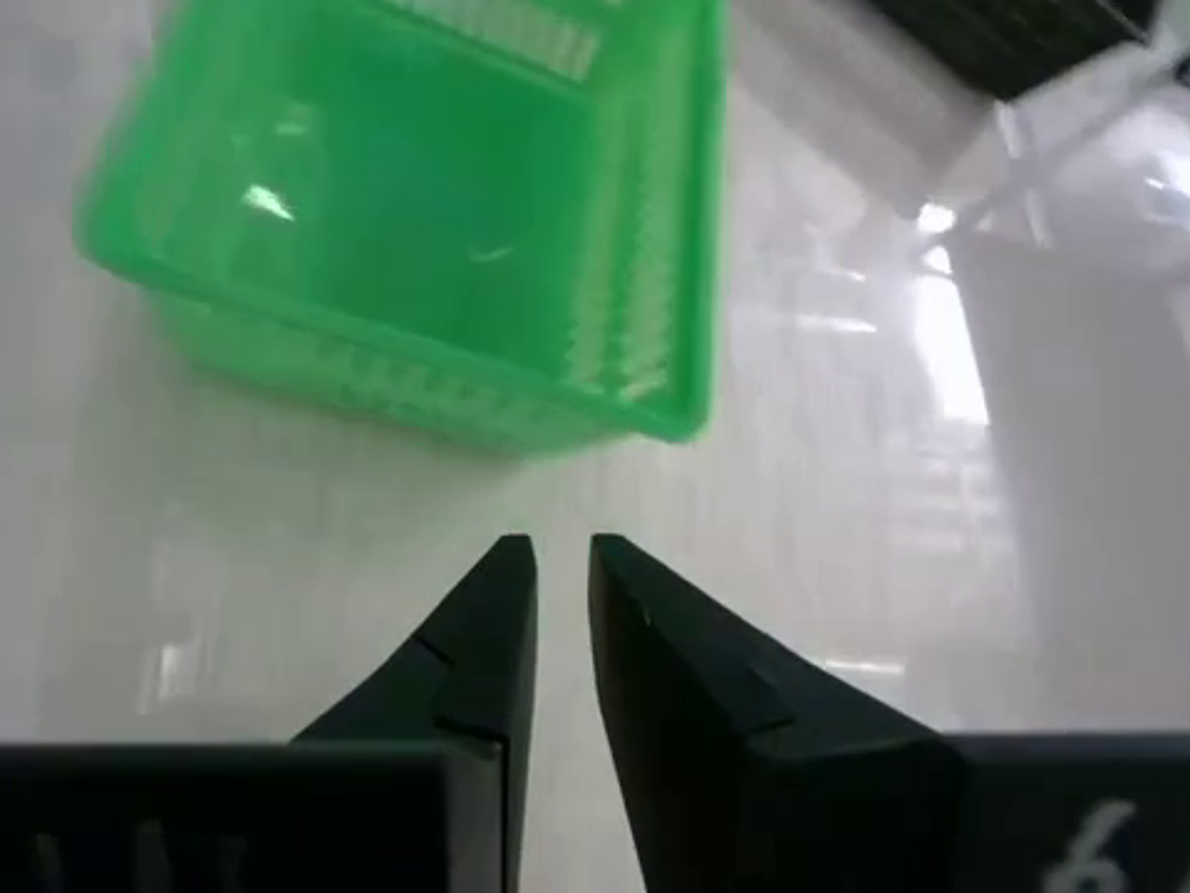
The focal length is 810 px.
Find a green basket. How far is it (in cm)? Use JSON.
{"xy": [435, 212], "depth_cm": 22.5}
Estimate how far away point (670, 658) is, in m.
0.075
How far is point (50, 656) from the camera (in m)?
0.158
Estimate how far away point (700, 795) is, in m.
0.069
